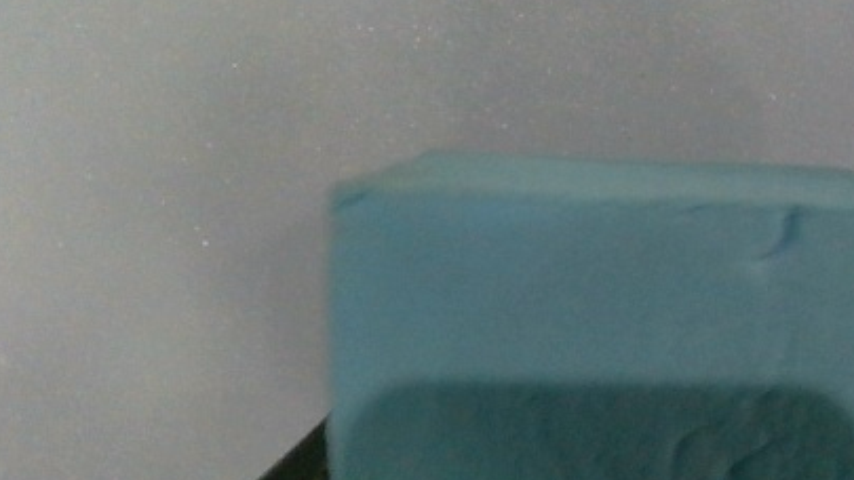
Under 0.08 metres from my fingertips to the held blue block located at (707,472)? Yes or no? Yes.
